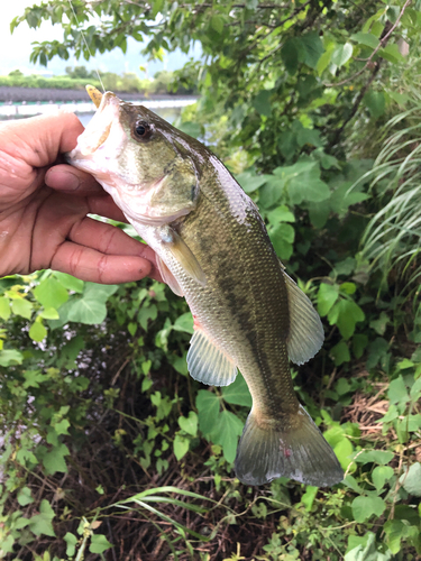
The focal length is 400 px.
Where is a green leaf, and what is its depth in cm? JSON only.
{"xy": [88, 304], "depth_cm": 36.7}
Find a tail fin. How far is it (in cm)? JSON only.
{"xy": [286, 453], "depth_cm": 28.5}
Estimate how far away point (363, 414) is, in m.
0.444
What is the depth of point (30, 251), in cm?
31.7
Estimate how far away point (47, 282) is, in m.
0.351
